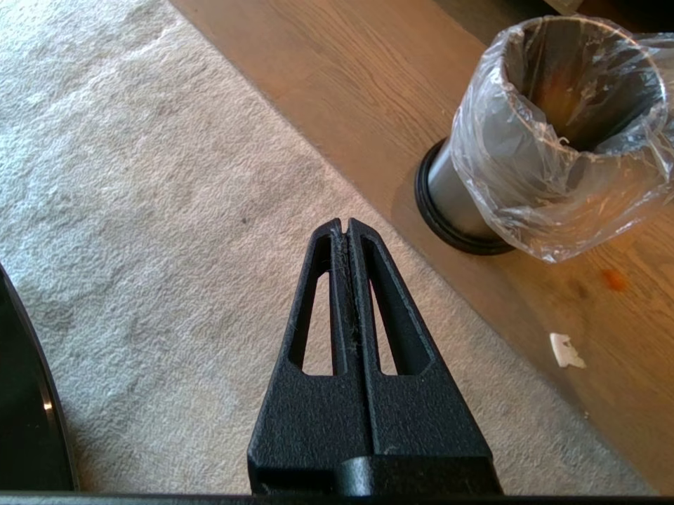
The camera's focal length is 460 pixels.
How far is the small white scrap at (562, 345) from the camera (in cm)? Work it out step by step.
Physical span ≈ 5.8 cm
Edge pixels: (556, 333), (573, 366)
Apparent span = sqrt((573 - 556)^2 + (366 - 333)^2) = 37 px
Distance from the camera = focal length * physical span / apparent span = 460 * 5.8 / 37 = 72.1 cm
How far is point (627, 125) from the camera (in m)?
0.553
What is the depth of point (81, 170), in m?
0.812
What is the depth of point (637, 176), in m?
0.491
